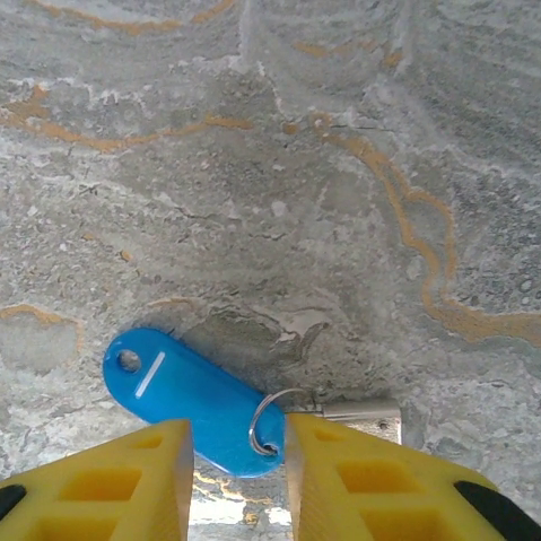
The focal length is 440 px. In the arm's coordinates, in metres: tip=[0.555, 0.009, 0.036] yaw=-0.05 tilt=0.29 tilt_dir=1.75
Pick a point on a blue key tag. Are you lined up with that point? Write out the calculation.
Blue key tag: pixel (176, 389)
Where the gripper would land: (241, 415)
Error right in the picture ≈ -0.015 m
Error up in the picture ≈ 0.006 m
Picture right, in the arm's axes = (cos(yaw), sin(yaw)) = (cos(-0.05), sin(-0.05)) = (0.999, -0.050)
Picture up, in the arm's axes = (-sin(yaw), cos(yaw)) = (0.050, 0.999)
Move = error right · picture right + error up · picture up = -0.015 · (0.999, -0.050) + 0.006 · (0.050, 0.999) = (-0.015, 0.007) m
Target = tip + move = (0.555, 0.009) + (-0.015, 0.007) = (0.540, 0.016) m
Distance to move = √((-0.015)² + 0.007²) = 0.017 m
Lined up (within 0.02 m)? 0.017 < 0.02, so yes
